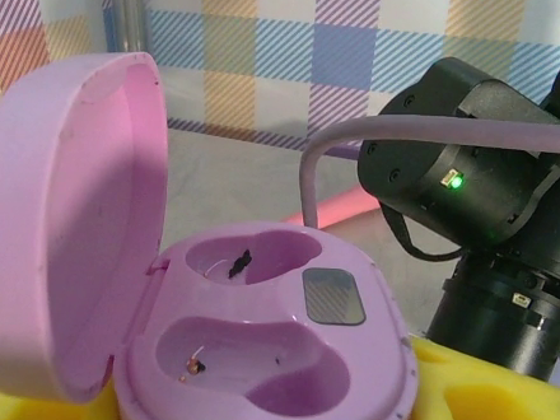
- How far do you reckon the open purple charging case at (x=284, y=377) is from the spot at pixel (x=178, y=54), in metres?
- 0.78 metres.
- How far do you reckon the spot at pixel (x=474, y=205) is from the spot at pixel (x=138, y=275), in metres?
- 0.16 metres.
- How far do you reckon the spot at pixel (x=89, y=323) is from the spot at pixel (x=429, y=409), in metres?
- 0.05 metres.
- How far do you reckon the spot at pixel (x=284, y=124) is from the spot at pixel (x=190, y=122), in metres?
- 0.17 metres.
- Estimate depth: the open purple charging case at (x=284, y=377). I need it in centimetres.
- 7 centimetres.
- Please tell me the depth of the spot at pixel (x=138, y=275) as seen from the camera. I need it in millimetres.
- 88 millimetres.
